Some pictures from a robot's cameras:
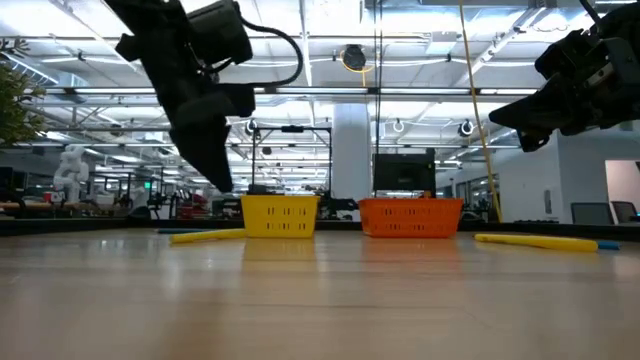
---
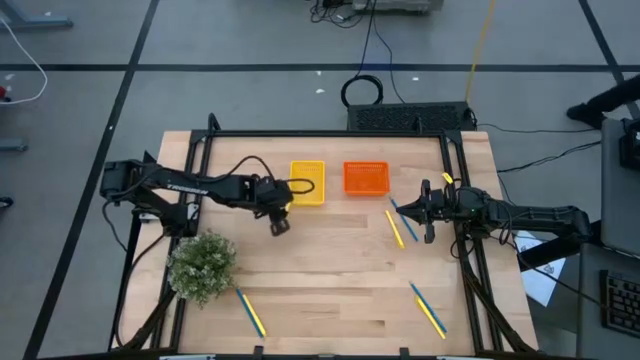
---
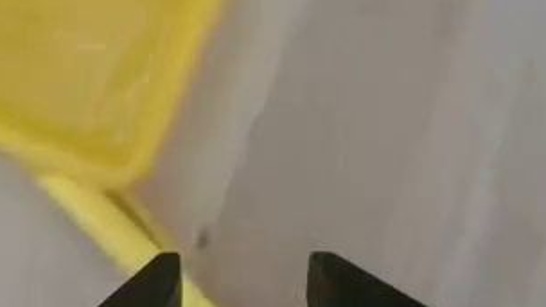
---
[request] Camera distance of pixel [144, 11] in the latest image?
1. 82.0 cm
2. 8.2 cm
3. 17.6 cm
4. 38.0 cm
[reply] 3
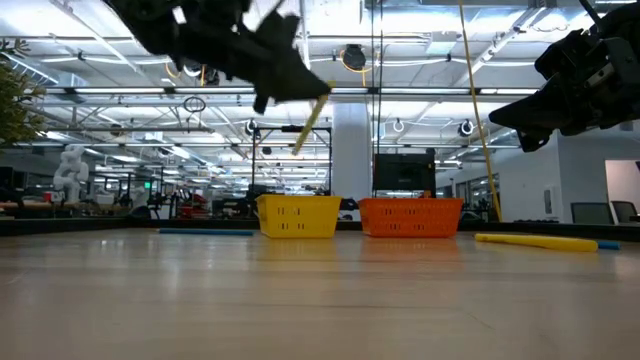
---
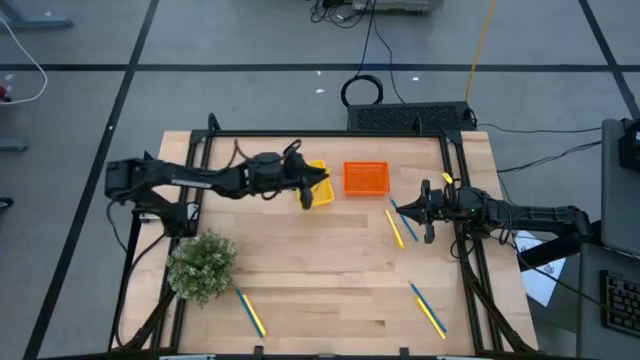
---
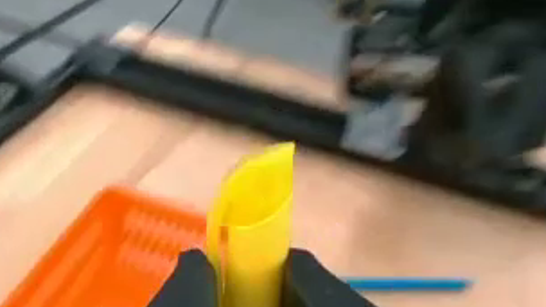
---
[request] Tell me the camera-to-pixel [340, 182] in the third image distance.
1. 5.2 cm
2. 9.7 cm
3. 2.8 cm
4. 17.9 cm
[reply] 4
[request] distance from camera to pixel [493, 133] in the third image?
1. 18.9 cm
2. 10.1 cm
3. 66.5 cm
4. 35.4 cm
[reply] 1
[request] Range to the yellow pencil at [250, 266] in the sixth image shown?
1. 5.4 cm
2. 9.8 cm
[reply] 2
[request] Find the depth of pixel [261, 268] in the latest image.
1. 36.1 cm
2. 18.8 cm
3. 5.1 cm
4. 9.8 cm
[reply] 4
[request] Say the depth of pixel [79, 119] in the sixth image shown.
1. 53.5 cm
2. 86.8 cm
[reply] 1
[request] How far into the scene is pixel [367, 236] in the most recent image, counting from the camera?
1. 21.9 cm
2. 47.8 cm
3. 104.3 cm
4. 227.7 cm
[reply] 2
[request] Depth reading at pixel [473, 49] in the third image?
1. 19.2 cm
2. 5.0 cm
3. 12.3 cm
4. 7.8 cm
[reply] 1
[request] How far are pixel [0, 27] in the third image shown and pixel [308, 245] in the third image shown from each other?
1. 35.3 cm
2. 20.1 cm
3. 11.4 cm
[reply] 3
